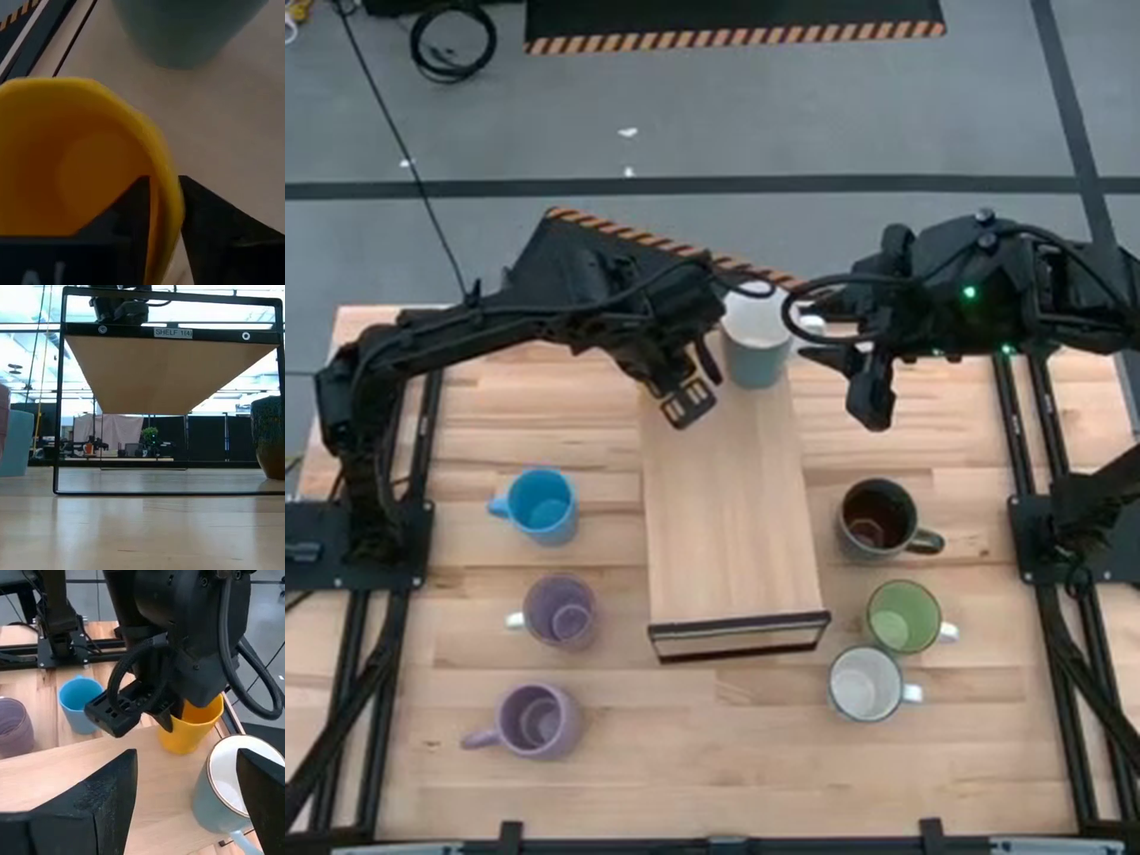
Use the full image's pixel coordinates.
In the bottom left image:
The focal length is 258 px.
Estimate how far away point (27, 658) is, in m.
0.654
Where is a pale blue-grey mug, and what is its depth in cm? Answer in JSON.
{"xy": [229, 785], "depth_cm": 26.0}
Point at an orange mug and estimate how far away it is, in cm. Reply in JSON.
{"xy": [188, 730], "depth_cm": 33.9}
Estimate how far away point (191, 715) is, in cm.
38.2
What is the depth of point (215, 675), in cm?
23.5
